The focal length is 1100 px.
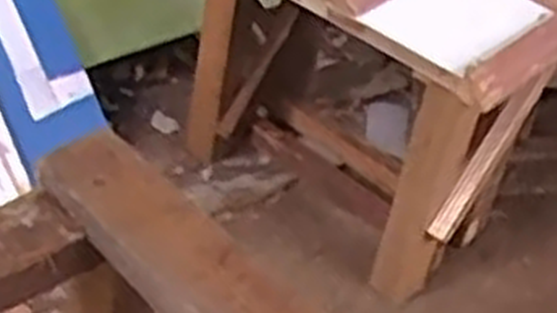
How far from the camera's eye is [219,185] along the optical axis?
1.307 m

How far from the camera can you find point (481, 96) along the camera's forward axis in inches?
40.32

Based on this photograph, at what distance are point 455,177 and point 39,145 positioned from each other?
469 millimetres

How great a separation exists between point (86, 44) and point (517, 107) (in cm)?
53.2

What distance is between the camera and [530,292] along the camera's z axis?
124.2cm

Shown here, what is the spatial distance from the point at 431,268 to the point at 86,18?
0.519m

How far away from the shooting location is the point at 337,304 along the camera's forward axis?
117.3cm

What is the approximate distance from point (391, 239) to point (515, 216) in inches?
8.89

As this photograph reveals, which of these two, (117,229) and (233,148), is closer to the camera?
(117,229)

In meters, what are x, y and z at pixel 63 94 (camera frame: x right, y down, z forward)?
(-0.254, -0.072, 1.282)

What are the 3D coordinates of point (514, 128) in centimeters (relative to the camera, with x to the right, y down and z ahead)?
(23.9, -2.9, 113.3)

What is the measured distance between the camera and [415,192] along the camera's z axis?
3.645ft

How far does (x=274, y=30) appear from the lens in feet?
4.210

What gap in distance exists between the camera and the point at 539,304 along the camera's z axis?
1.231 m

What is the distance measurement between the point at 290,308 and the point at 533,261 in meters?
0.746

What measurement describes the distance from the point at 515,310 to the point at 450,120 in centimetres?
25.8

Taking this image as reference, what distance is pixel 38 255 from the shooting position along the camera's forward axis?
2.050ft

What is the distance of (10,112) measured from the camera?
1239mm

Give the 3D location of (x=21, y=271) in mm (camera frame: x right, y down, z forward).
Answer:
(-145, 65, 617)

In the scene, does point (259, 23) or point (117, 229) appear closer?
point (117, 229)
